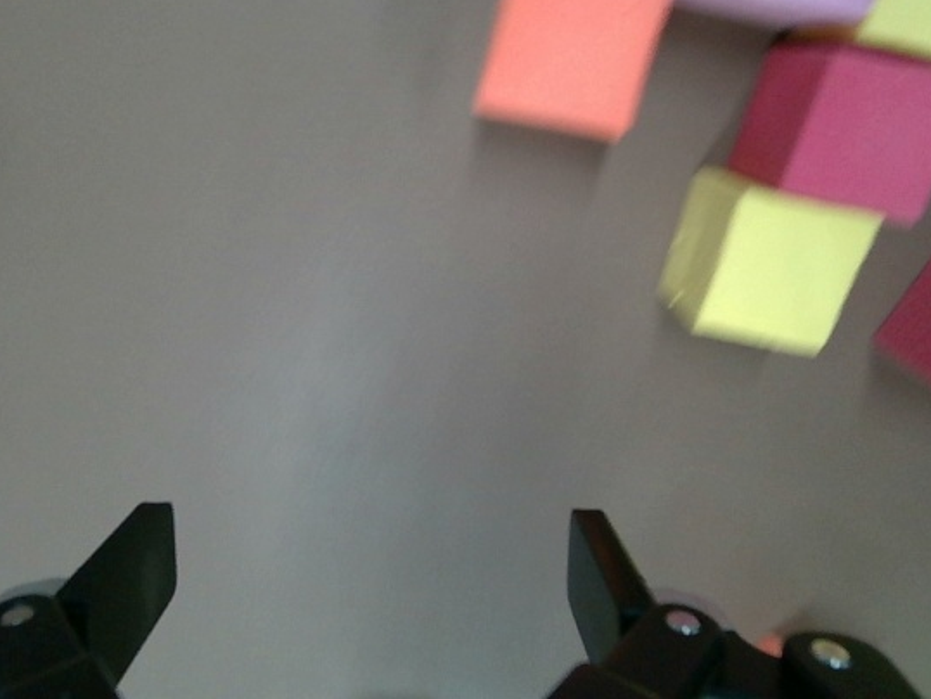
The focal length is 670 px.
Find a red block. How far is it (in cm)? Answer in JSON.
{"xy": [919, 334], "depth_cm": 32.2}
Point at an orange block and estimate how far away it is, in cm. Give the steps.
Pixel: (577, 23)
Edge pixels: (495, 27), (649, 66)
Apparent size = sqrt((649 - 495)**2 + (66 - 27)**2) = 159 px
Real size ~ 6.1 cm
Depth = focal length * real size / apparent size = 670 * 6.1 / 159 = 25.7 cm
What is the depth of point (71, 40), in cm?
32.2
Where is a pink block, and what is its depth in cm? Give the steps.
Pixel: (853, 127)
Edge pixels: (829, 199), (874, 50)
Apparent size = sqrt((874 - 829)**2 + (199 - 50)**2) = 156 px
Real size ~ 5.9 cm
Depth = focal length * real size / apparent size = 670 * 5.9 / 156 = 25.3 cm
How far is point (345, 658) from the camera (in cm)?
44.8
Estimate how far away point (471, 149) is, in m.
0.33
